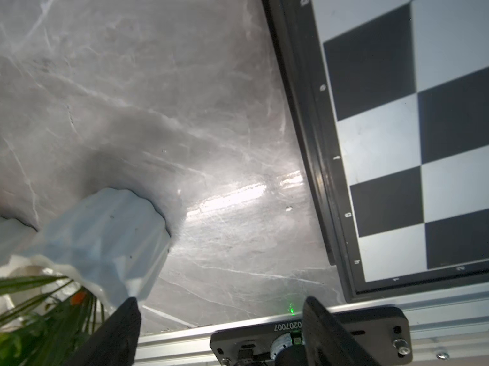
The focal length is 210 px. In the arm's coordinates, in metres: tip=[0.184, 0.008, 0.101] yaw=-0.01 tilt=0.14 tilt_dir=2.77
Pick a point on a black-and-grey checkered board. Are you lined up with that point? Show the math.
Black-and-grey checkered board: at (430, 64)
Where the gripper would land: (237, 204)
Gap right in the picture ≈ 0.086 m
Gap up in the picture ≈ 0.094 m
Picture right, in the arm's axes = (cos(yaw), sin(yaw)) = (cos(-0.01), sin(-0.01)) = (1.000, -0.010)
Picture up, in the arm's axes = (-sin(yaw), cos(yaw)) = (0.010, 1.000)
Move = gap right × picture right + gap up × picture up = 0.086 × (1.000, -0.010) + 0.094 × (0.010, 1.000) = (0.087, 0.093) m
Target = tip + move = (0.184, 0.008) + (0.087, 0.093) = (0.271, 0.101) m
Distance to move = √(0.087² + 0.093²) = 0.127 m
Lined up (within 0.02 m)? 0.127 ≥ 0.02, so no
